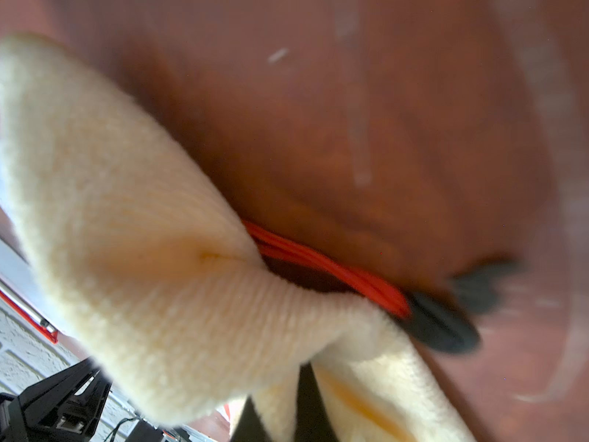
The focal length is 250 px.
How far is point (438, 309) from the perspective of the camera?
2.65 inches

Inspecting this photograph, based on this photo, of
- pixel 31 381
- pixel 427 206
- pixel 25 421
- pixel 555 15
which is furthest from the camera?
pixel 31 381

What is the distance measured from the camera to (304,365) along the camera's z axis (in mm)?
70

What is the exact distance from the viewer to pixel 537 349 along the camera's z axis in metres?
0.06

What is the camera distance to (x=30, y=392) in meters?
0.25

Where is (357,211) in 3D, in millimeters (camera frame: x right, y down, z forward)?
(15, -2, 61)

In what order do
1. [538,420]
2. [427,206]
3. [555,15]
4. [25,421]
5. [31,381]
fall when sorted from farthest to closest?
[31,381]
[25,421]
[538,420]
[427,206]
[555,15]

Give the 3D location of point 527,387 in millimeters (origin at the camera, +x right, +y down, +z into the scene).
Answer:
(65, 43, 71)

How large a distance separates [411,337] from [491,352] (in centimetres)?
2.0

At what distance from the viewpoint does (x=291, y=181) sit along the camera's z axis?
2.53 inches

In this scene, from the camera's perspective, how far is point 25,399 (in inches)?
9.51

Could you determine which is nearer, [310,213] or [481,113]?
[481,113]

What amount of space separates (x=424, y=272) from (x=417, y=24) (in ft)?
0.16

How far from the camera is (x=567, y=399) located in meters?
0.07

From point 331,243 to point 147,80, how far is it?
0.209ft

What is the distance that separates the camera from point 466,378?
79 millimetres

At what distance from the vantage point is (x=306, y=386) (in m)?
0.07

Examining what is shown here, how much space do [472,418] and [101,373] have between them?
1.152 ft

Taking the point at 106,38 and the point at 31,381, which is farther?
the point at 31,381

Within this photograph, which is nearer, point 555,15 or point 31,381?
point 555,15

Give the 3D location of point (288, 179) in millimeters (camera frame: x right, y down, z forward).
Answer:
(-2, -10, 64)

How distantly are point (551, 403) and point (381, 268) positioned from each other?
2.34 inches

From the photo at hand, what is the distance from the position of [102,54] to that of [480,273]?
0.357 ft
